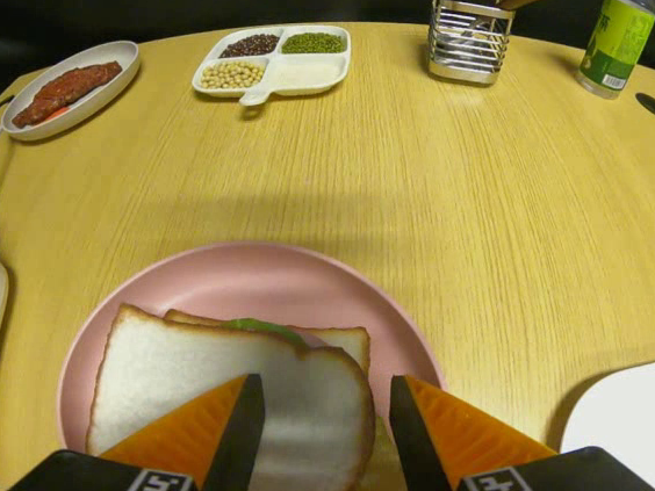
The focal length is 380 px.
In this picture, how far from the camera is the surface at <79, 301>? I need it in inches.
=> 8.9
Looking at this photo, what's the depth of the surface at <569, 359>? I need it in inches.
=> 7.4
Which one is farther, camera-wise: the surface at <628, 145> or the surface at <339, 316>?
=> surface at <628, 145>
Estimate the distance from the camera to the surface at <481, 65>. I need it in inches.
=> 12.3
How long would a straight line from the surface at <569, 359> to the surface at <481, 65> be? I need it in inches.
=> 12.2
